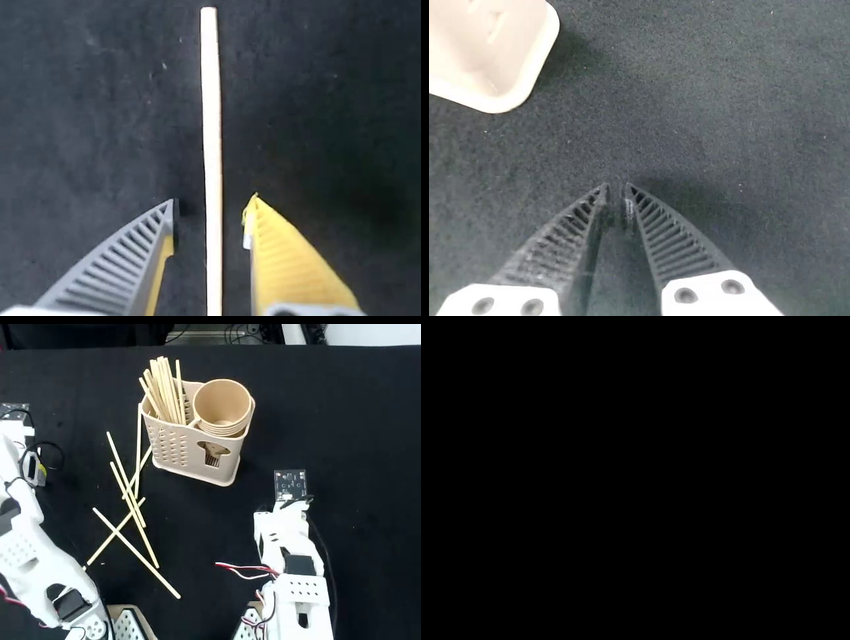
**If I'm looking through this camera, how far away is pixel (47, 240)? [centimeters] Return JSON.**
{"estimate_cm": 13.2}

**Work out how far the tabletop at (76, 96) is from the camera's viewpoint. [centimeters] Return JSON.**
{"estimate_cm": 11.6}

**camera to pixel (199, 61) distance pls
[centimeters] Return JSON.**
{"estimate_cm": 11.1}

**Can you measure pixel (112, 138) to the tabletop at (76, 96)? [centimeters] Return JSON.**
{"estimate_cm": 1.9}

**Not the pixel distance, the real one: how far is pixel (279, 205) from pixel (406, 52)? [centimeters] Return JSON.**
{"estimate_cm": 6.3}

**How far does pixel (406, 52) lie from the point of view of this shot? [centimeters] Return JSON.**
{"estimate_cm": 10.7}

